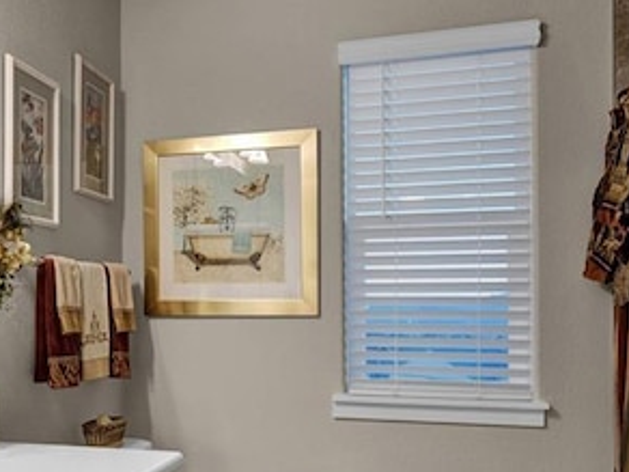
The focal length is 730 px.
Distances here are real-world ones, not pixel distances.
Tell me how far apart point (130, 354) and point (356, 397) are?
875mm

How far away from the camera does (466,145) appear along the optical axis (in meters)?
2.64

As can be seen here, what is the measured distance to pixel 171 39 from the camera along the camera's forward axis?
2.83 meters

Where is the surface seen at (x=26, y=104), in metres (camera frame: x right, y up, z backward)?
(-0.86, 0.39, -2.13)

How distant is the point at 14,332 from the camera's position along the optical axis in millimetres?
2007

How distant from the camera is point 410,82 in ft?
8.81

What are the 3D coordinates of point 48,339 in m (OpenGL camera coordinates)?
(-0.79, -0.30, -2.06)

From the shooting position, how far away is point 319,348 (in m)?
2.61

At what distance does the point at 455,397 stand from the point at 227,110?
4.31 feet

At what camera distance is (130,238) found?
2782mm

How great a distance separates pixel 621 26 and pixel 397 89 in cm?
70

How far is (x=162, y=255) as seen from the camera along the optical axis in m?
2.75

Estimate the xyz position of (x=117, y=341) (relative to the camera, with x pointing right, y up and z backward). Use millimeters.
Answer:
(-692, -369, -2462)

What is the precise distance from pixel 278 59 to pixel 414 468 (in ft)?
5.04

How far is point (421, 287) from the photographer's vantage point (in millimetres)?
2608

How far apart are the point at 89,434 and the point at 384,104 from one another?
1527 millimetres

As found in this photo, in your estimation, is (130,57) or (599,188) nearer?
(599,188)

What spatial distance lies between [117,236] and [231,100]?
0.67 metres

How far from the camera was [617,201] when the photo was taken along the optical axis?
90.0 inches
